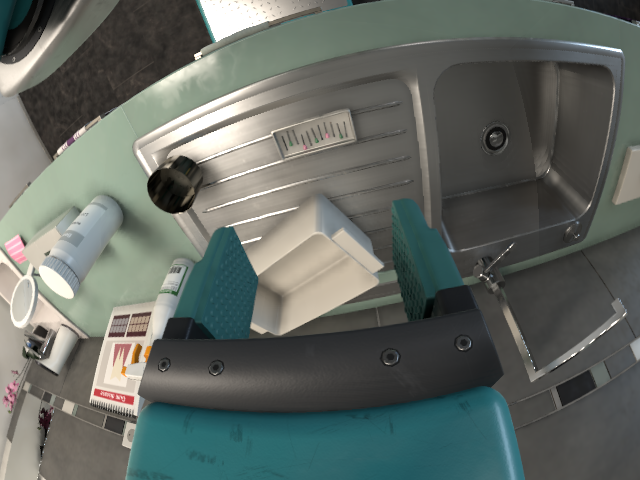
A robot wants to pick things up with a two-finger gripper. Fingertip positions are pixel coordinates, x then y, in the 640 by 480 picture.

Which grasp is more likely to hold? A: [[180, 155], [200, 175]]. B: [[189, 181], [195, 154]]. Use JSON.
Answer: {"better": "B", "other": "finger_hits_object"}

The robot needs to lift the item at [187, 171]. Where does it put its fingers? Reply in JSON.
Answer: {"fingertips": [[165, 151], [207, 185]]}

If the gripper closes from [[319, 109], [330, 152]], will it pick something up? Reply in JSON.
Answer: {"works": true}

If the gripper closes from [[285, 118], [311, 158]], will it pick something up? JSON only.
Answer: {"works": true}

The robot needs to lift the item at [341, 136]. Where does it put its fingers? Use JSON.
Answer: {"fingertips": [[306, 111], [321, 156]]}

